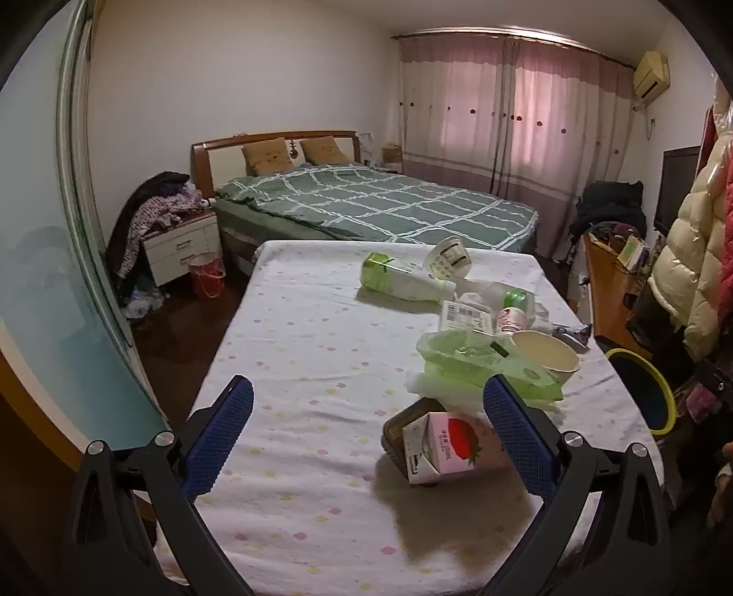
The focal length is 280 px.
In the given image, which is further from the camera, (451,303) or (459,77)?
(459,77)

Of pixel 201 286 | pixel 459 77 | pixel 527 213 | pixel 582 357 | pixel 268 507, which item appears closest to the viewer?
pixel 268 507

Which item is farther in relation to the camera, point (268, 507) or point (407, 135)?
point (407, 135)

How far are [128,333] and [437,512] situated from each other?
1.893 meters

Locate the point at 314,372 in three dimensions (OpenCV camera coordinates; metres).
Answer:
(-0.059, 0.083, 0.325)

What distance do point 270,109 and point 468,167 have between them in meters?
2.258

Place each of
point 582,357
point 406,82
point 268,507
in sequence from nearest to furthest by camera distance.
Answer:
point 268,507 → point 582,357 → point 406,82

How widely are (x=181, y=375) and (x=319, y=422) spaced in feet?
4.296

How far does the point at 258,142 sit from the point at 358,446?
2.554m

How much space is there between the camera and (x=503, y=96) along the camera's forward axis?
222.1cm

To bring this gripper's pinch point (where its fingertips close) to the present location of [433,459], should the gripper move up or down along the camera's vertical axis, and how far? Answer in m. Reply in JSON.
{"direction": "down", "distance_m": 0.075}

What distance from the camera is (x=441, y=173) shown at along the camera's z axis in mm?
3136

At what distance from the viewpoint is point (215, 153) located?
6.071 feet

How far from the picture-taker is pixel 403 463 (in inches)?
8.03

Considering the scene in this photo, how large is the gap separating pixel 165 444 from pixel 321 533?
18.8 centimetres

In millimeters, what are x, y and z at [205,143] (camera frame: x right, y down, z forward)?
(-1297, -1299, 1771)

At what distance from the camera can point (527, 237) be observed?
4.951ft

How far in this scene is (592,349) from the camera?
0.361 meters

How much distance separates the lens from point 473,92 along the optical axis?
7.918ft

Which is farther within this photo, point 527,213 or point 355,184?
point 355,184

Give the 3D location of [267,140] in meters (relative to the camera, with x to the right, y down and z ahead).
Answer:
(-0.880, -1.482, 2.169)

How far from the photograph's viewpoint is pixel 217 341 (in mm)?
1423

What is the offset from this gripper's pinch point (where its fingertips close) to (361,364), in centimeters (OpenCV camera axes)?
(-0.2, 4.2, 21.0)

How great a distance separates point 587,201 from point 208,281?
333.0 centimetres

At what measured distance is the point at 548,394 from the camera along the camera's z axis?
0.174m

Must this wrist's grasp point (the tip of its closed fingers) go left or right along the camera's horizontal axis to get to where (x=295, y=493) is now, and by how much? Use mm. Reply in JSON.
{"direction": "left", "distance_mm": 60}

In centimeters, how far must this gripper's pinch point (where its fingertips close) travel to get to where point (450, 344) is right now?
10.3
